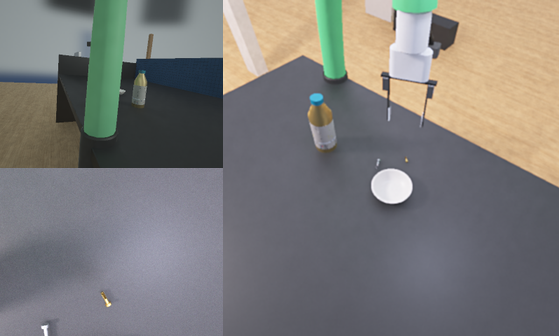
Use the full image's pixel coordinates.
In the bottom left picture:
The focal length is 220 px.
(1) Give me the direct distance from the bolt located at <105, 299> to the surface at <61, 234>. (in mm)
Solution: 91 millimeters or so.
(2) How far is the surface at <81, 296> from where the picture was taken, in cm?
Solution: 26.8 centimeters, roughly.
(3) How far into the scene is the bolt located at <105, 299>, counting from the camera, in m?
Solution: The bolt located at <105, 299> sits about 0.263 meters away.
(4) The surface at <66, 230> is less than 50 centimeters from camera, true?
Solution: yes
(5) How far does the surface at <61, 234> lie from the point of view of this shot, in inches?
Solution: It's 10.1 inches away.
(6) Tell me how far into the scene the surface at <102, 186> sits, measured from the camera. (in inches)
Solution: About 9.8 inches.
